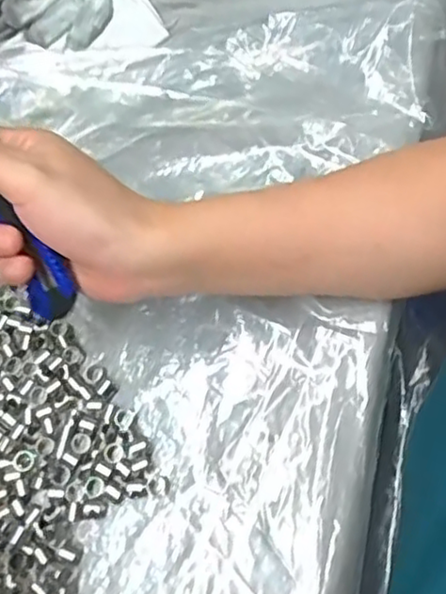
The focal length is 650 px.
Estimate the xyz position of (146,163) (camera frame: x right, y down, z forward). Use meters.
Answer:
(-0.048, -0.086, 0.418)

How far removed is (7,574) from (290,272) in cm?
20.4

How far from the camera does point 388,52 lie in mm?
413

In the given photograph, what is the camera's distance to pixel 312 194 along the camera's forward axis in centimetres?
33.3

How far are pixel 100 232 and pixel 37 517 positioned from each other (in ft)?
0.522

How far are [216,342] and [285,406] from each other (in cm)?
5.4

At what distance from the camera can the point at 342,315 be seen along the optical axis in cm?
37.6

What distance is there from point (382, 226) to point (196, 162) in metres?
0.143

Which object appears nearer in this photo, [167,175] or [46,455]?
[46,455]

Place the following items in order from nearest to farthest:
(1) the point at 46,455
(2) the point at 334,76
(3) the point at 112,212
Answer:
(3) the point at 112,212
(1) the point at 46,455
(2) the point at 334,76

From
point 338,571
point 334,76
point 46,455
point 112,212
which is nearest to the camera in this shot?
point 112,212

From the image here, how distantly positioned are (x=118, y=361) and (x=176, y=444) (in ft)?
0.195

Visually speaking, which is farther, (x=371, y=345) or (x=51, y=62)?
(x=51, y=62)

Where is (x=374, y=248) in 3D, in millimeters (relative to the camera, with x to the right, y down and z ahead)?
(80, -26, 335)

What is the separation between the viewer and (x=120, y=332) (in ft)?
1.299

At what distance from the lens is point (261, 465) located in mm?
359

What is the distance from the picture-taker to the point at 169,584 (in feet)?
1.146

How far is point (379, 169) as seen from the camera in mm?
335

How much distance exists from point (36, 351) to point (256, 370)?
12.7 cm

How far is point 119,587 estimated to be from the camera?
0.353 metres

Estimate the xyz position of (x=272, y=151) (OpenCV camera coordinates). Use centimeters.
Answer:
(3.2, -9.4, 41.3)

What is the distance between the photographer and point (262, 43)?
41.5cm

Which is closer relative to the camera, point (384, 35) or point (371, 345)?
point (371, 345)
